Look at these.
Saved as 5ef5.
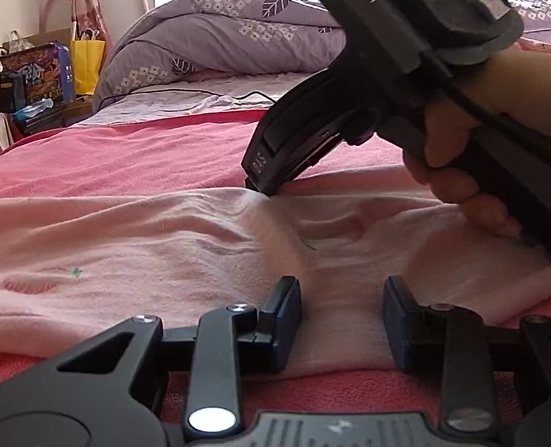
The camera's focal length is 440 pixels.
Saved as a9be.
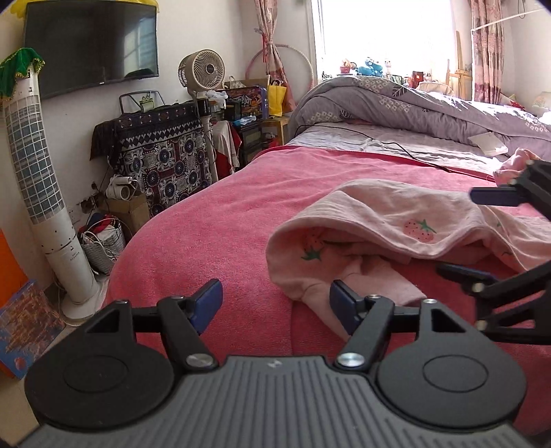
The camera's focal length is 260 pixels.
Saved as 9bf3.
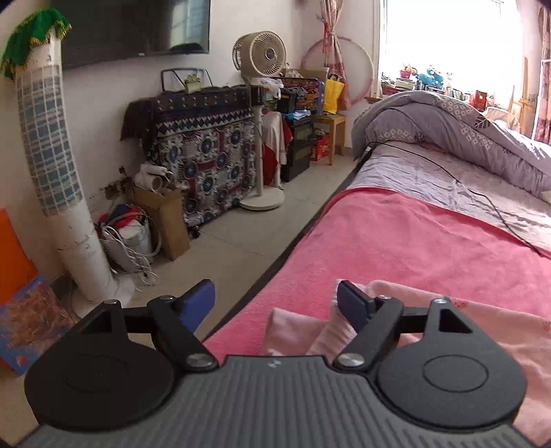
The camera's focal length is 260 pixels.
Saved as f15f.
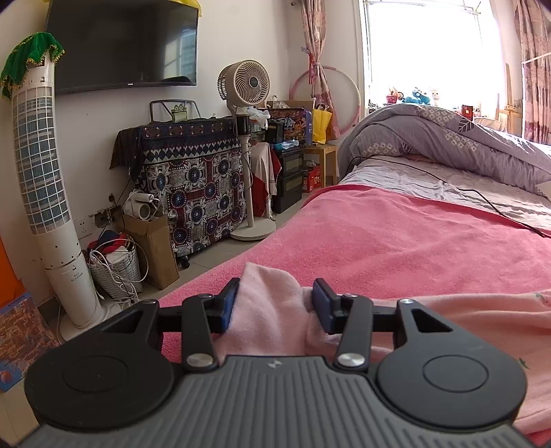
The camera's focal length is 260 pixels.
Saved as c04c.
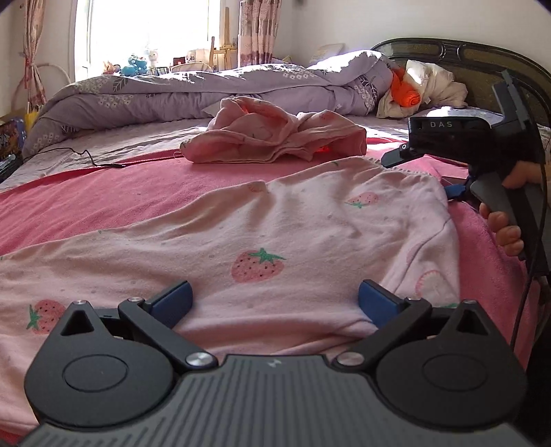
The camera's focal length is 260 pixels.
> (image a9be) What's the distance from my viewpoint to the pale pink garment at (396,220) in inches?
8.2 in
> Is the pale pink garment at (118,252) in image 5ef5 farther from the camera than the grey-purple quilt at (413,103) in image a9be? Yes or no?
no
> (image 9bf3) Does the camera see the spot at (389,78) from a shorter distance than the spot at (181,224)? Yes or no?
no
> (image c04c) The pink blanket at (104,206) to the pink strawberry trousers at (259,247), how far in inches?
8.1 in
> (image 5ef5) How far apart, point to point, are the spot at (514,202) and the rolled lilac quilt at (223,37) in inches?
39.8 in
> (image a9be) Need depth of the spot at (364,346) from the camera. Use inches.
2.6 in
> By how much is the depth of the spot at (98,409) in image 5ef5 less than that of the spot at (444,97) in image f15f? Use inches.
86.5 in
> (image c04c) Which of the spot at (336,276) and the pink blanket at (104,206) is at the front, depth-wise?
the spot at (336,276)
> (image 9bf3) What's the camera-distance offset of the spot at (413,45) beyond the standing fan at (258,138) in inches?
28.1 in
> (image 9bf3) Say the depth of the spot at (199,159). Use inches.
46.1 in
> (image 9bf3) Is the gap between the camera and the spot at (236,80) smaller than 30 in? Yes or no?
no
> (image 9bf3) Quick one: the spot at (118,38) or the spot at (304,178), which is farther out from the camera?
the spot at (304,178)
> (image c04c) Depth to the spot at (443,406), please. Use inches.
1.4 in
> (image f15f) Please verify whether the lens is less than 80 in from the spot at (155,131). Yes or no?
yes
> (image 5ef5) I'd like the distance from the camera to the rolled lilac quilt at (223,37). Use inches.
40.5 in
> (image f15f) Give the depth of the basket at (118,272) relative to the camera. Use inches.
33.3 in
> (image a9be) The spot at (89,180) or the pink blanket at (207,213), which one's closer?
the pink blanket at (207,213)
